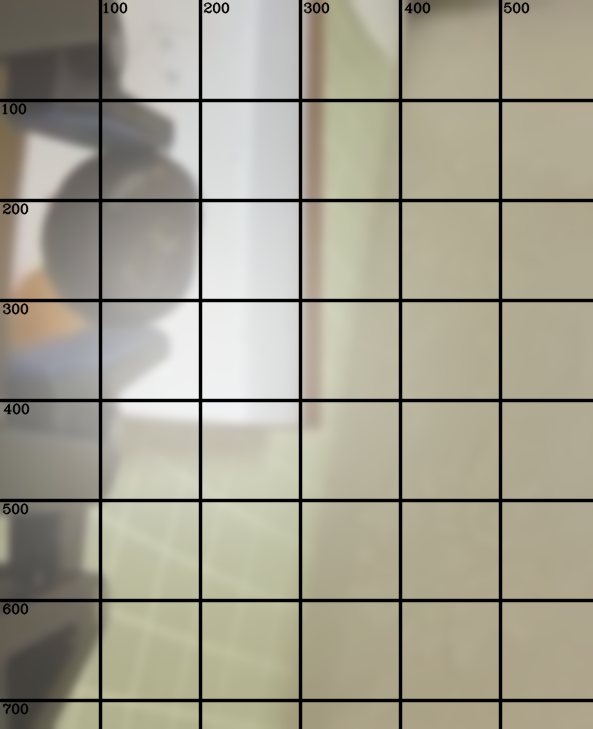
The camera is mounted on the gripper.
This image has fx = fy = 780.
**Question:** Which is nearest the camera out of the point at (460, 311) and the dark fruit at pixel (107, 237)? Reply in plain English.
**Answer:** Going with the dark fruit at pixel (107, 237).

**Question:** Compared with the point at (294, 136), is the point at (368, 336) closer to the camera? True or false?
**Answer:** False

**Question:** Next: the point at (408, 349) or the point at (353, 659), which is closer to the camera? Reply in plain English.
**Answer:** That's the point at (353, 659).

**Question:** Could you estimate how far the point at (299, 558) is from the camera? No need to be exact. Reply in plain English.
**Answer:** About 45 centimetres.

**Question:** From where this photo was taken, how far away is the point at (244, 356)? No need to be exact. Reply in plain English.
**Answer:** That's 42 centimetres.

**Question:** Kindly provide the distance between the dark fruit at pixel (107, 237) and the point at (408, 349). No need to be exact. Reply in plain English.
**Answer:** Straight line: 44 centimetres.

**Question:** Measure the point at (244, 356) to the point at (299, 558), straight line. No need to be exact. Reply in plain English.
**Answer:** Close to 13 centimetres.

